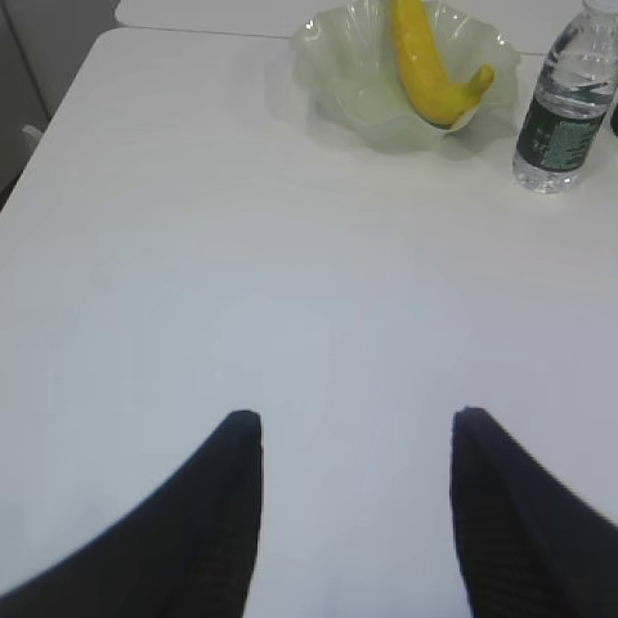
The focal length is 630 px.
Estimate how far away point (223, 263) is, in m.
0.490
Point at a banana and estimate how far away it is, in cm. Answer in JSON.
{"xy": [440, 99], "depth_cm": 57.8}
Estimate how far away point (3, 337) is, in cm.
43.7
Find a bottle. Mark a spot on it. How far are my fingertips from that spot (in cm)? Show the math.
Where the fingertips would meet: pixel (357, 454), depth ≈ 12.0 cm
Bottle: pixel (578, 80), depth ≈ 48.3 cm
Forward = object depth − fingertip depth = 48.3 − 12.0 = 36.3 cm
Right of the fingertips ≈ 17.4 cm
Down from the fingertips ≈ -18.9 cm
Straight-line distance = √(forward² + right² + down²) = √(36.3² + 17.4² + (-18.9)²) = 44.5 cm
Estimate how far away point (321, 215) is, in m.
0.529
